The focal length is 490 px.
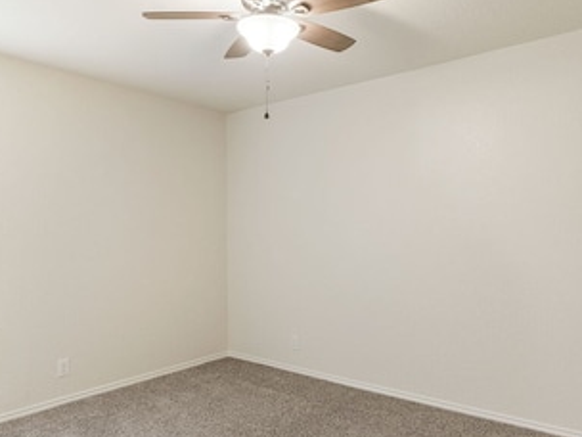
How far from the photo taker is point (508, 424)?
3079mm

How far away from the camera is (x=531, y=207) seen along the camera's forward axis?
3042 millimetres

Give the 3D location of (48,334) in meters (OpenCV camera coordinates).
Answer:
(-1.71, 0.82, 3.43)

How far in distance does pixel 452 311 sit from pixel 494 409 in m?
0.68

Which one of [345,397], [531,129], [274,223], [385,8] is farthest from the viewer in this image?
[274,223]

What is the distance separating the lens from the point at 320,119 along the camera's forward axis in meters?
4.09

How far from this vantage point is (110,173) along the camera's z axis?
3.80 metres

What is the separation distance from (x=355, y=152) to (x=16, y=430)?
9.92ft

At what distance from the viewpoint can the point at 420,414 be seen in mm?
3255

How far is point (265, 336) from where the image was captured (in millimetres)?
4470

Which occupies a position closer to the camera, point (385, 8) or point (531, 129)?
point (385, 8)

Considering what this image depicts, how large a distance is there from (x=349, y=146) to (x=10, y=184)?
2.45 meters

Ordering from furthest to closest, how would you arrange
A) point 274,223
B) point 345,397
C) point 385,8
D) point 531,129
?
point 274,223, point 345,397, point 531,129, point 385,8

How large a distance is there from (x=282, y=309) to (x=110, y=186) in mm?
1787

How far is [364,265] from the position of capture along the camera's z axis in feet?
12.5

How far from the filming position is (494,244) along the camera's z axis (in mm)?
3186

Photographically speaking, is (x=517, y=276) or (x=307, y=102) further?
(x=307, y=102)

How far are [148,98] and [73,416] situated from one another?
2.49m

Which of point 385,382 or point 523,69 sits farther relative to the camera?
point 385,382

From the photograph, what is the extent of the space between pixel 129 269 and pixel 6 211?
1.01 metres

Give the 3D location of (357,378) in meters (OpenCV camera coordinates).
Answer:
(0.53, 1.28, 3.85)

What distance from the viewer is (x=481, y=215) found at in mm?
3245

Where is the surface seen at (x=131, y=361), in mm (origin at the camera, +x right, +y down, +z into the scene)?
(-1295, 1163, 3932)
